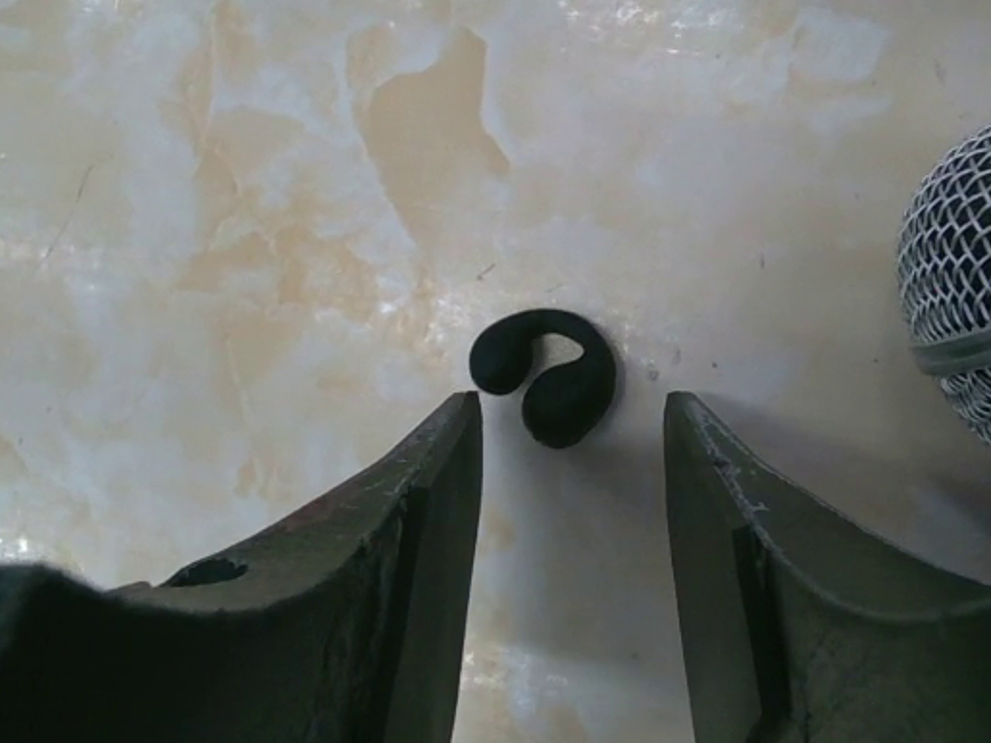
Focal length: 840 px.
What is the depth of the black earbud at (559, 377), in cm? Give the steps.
Real size ~ 2.6 cm
Opposite edges: (500, 322), (601, 417)
Size in pixels = sqrt((601 - 500)**2 + (417 - 322)**2) = 139 px
Distance from the camera = focal length * real size / size in pixels = 840 * 2.6 / 139 = 15.7 cm
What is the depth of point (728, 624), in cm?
8.2
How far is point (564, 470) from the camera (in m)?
0.158
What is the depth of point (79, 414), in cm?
17.7
